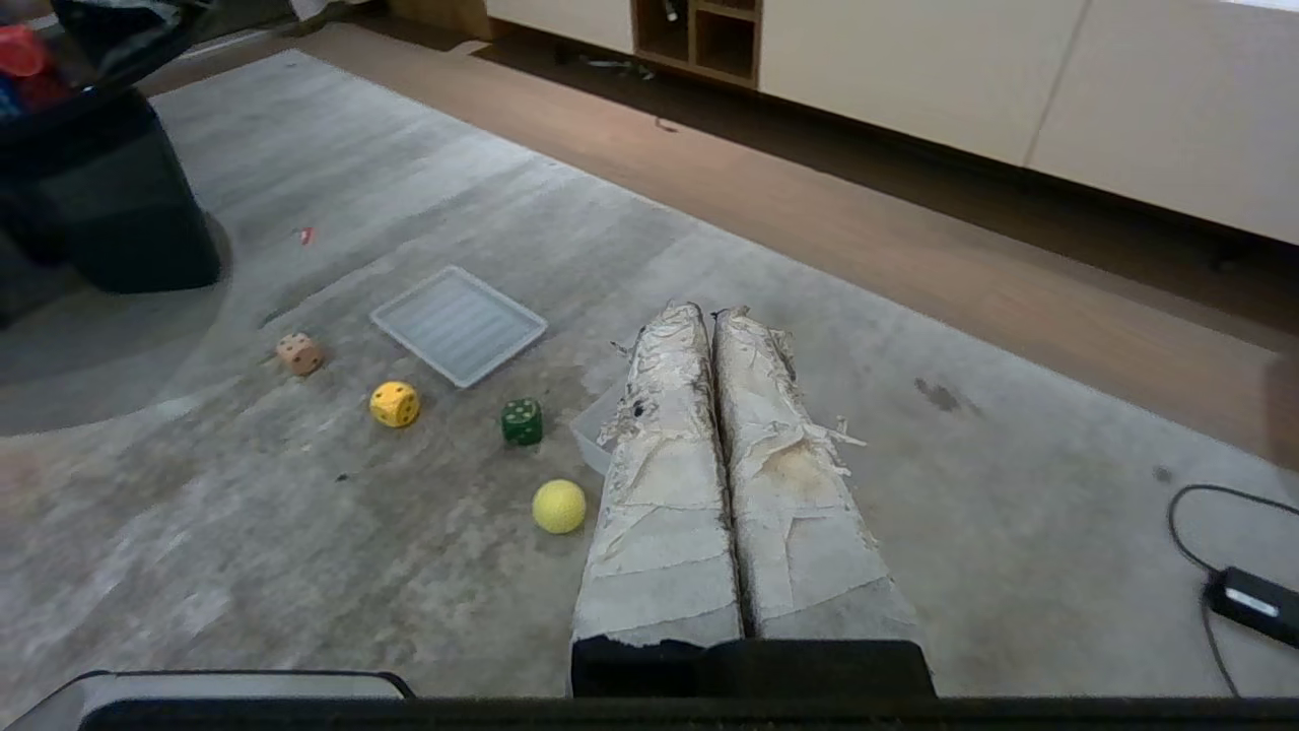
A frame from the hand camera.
The distance from the camera to the yellow die at pixel x=394, y=402 is 92.4 centimetres.
To fit around the tennis ball at pixel x=556, y=501, the fingers should spread 6.3 centimetres.
